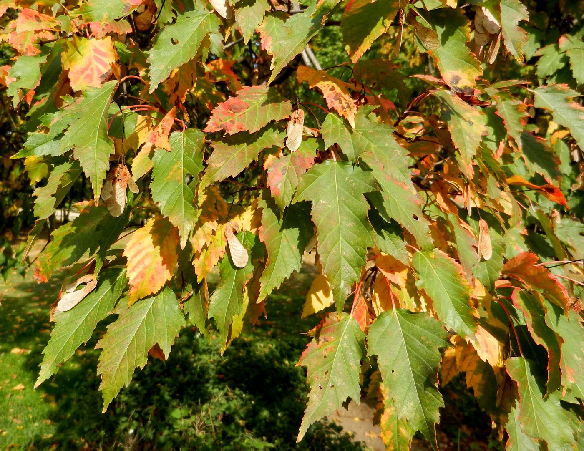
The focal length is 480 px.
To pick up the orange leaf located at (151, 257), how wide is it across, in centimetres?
Best guess: 2.9 cm.

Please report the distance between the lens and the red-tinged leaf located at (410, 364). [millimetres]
About 243 mm from the camera.

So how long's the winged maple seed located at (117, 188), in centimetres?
It measures roughly 2.8 cm.

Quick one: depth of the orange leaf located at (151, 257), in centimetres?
Roughly 25.4 cm from the viewpoint.

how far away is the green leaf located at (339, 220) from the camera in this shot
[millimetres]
I'd say 231 mm.

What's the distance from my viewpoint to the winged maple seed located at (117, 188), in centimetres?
Around 25.0 cm.

